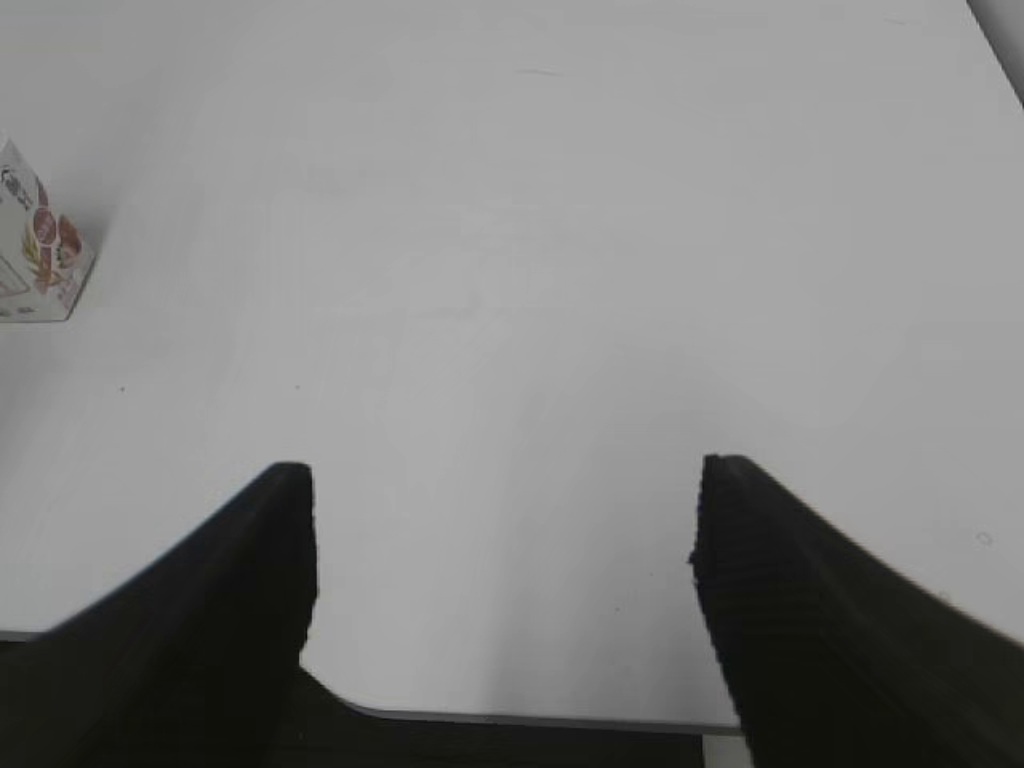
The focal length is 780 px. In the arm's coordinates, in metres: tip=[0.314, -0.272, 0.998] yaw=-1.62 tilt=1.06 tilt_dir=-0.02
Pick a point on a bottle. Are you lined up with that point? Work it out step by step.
Bottle: at (36, 256)
Where the gripper would land if lowered straight down: (525, 763)
Error right in the picture ≈ -0.238 m
Error up in the picture ≈ 0.226 m
Picture right, in the arm's axes = (cos(yaw), sin(yaw)) = (cos(-1.62), sin(-1.62)) = (-0.049, -0.999)
Picture up, in the arm's axes = (-sin(yaw), cos(yaw)) = (0.999, -0.049)
Move = error right × picture right + error up × picture up = -0.238 × (-0.049, -0.999) + 0.226 × (0.999, -0.049) = (0.237, 0.227) m
Target = tip + move = (0.314, -0.272) + (0.237, 0.227) = (0.551, -0.045) m
Distance to move = √(0.237² + 0.227²) = 0.328 m
Lined up (within 0.02 m)? 0.328 ≥ 0.02, so no
